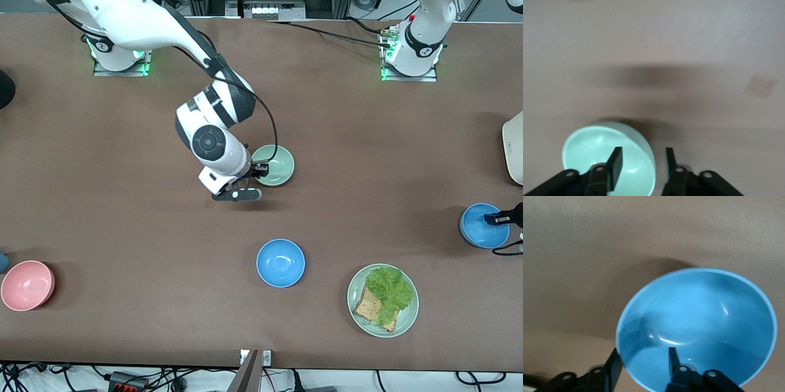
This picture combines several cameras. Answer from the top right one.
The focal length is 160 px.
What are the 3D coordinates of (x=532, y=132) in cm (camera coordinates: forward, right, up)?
(29.0, -22.6, -6.4)

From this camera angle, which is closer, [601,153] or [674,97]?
[674,97]

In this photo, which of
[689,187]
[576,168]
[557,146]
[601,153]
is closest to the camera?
[689,187]

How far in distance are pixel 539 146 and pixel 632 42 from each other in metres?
0.266

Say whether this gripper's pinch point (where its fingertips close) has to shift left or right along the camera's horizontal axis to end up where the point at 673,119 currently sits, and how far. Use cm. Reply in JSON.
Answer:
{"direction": "right", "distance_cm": 3.8}

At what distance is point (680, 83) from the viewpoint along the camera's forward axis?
215mm

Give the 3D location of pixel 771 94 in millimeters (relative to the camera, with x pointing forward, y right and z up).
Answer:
(199, 148, 5)

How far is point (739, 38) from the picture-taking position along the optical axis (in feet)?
0.611

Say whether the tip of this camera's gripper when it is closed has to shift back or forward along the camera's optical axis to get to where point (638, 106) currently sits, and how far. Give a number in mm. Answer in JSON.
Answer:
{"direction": "forward", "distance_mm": 73}

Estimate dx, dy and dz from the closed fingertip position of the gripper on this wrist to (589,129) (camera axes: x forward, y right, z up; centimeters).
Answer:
(4.9, -7.7, 1.8)

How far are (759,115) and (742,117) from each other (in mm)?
21

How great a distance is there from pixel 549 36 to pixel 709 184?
0.271m

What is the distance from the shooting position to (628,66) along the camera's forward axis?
0.725 ft

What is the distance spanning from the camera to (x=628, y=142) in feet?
0.833

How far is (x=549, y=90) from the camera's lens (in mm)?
256

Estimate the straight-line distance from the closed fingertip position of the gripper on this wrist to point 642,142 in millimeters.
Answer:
45

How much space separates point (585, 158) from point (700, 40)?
0.805ft

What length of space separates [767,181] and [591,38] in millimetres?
332

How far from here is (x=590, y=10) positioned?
207 mm

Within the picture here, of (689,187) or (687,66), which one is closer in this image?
(689,187)

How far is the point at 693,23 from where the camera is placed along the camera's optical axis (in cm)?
19.0

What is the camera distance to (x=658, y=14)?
19.4 cm

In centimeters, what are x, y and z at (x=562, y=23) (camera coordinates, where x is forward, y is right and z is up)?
(21.9, -12.9, 10.6)

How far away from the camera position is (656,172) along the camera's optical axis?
268 mm

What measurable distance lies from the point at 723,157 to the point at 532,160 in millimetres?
356

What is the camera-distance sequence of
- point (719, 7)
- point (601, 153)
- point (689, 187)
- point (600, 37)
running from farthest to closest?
point (601, 153)
point (600, 37)
point (719, 7)
point (689, 187)

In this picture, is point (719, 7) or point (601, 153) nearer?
point (719, 7)
